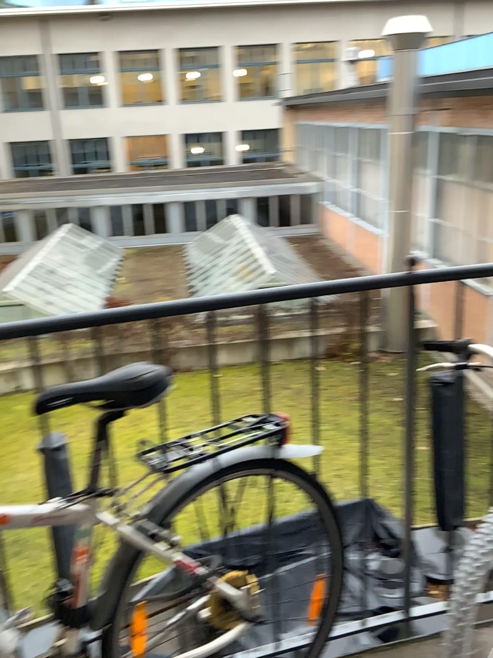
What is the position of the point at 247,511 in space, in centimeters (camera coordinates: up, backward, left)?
(-44, -163, 0)

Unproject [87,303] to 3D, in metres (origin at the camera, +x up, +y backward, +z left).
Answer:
(0.05, -1.39, 0.33)

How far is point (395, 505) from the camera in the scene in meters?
1.77

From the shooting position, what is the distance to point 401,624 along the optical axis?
72.8 inches

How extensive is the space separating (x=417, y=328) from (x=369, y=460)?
1.17ft

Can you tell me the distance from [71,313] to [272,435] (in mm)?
536

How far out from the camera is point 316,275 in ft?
5.58

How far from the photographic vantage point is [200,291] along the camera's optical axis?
1.50m

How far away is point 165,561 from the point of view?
1459 millimetres

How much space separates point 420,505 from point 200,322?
2.65 ft

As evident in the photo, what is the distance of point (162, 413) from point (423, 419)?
26.9 inches

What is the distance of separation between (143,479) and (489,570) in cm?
110

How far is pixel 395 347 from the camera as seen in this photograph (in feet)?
5.42

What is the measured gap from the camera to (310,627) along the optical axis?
1796 millimetres

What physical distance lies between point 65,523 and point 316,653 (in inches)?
33.5

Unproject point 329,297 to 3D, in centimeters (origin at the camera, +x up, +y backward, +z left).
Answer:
(7, -158, -19)

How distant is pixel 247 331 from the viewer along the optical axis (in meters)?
1.54

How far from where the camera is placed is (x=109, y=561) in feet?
4.34
